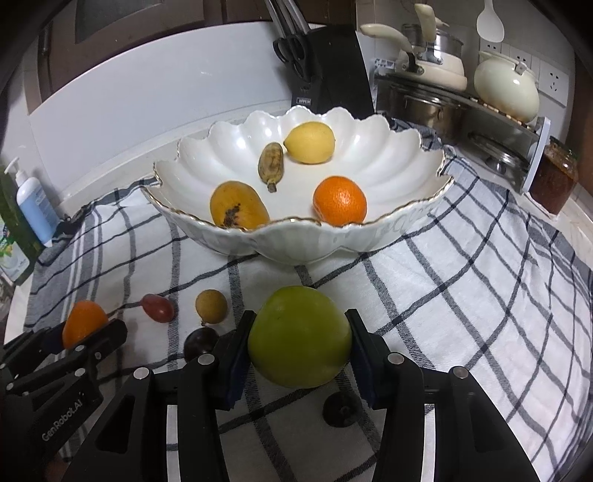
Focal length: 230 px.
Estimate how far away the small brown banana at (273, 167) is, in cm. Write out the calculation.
Actual size ≈ 3.0 cm
Edges: (257, 167), (284, 167)
Size in the image = 284 - 257 = 27 px
Distance = focal length · actual size / size in the image = 230 · 3.0 / 27 = 25.6 cm
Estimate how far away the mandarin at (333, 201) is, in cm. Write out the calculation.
Actual size ≈ 4.2 cm
Edges: (312, 201), (366, 201)
Size in the image = 366 - 312 = 54 px
Distance = focal length · actual size / size in the image = 230 · 4.2 / 54 = 17.9 cm
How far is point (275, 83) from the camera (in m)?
0.36
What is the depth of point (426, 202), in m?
0.12
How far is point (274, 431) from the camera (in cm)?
9.8
